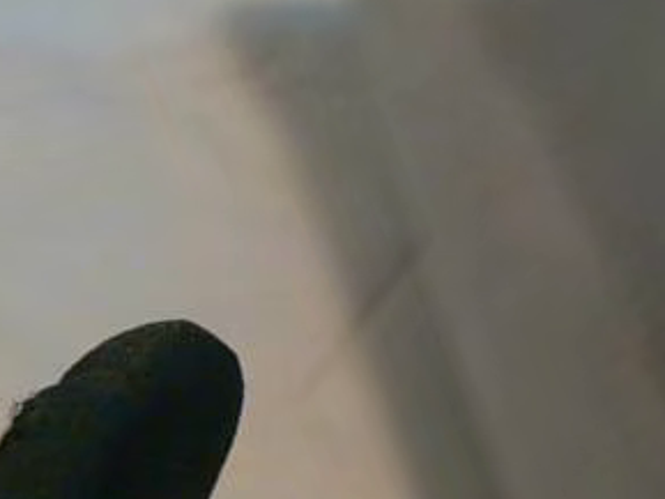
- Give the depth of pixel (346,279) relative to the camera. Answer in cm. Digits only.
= 28.6
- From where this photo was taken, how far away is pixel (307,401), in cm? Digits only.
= 25.5
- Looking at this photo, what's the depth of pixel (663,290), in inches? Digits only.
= 4.4
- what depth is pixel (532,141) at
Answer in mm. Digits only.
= 136
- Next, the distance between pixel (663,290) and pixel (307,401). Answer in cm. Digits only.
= 15.5
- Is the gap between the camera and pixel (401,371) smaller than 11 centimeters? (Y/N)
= N
